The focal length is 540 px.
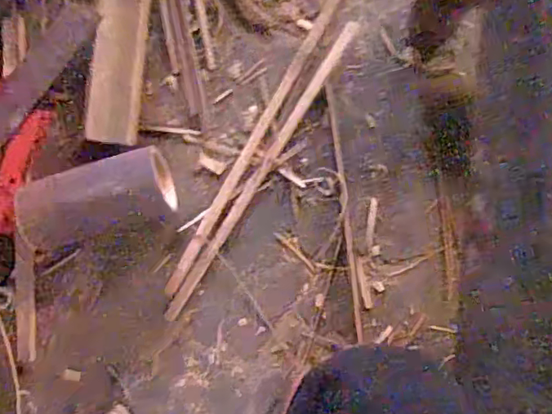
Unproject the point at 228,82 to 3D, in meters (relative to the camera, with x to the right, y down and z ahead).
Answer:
(-0.057, -0.148, 0.644)

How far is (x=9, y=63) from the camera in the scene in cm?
62.5

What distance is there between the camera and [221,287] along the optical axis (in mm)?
653

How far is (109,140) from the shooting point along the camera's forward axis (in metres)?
0.627

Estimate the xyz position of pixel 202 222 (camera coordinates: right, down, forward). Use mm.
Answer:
(-86, 18, 640)

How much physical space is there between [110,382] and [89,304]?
0.326 ft

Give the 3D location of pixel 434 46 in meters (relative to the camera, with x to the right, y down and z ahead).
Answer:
(0.189, -0.191, 0.638)

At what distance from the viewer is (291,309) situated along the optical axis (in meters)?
0.655

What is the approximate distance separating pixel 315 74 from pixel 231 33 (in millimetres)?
114

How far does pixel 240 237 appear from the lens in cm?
64.8

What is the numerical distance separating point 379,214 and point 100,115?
13.62 inches

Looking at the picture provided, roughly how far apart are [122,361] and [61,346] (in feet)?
0.239

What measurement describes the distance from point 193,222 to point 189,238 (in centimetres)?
2.0

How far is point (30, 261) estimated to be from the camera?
634mm

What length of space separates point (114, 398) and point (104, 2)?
472 millimetres

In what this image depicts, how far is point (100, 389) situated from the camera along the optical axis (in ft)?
2.177

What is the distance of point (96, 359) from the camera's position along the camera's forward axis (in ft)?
2.172

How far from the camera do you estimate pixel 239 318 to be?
658 mm
